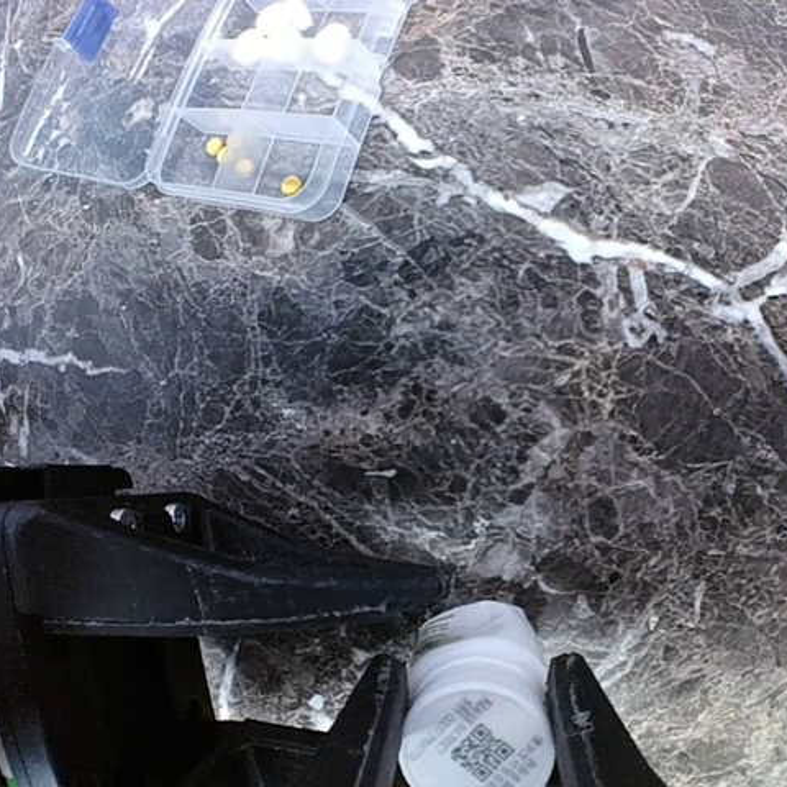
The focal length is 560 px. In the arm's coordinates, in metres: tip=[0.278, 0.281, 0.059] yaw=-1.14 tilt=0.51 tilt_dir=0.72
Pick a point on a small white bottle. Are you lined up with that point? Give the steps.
Small white bottle: at (477, 720)
Where the gripper would land: (476, 680)
Gap right in the picture ≈ 0.003 m
Gap up in the picture ≈ 0.000 m
Picture right, in the arm's axes = (cos(yaw), sin(yaw)) = (cos(-1.14), sin(-1.14)) = (0.418, -0.909)
Picture up, in the arm's axes = (-sin(yaw), cos(yaw)) = (0.909, 0.418)
Move = gap right · picture right + gap up · picture up = 0.003 · (0.418, -0.909) + 0.000 · (0.909, 0.418) = (0.001, -0.003) m
Target = tip + move = (0.278, 0.281) + (0.001, -0.003) = (0.279, 0.278) m
Distance to move = √(0.001² + (-0.003)²) = 0.003 m
Lined up (within 0.02 m)? 0.003 < 0.02, so yes
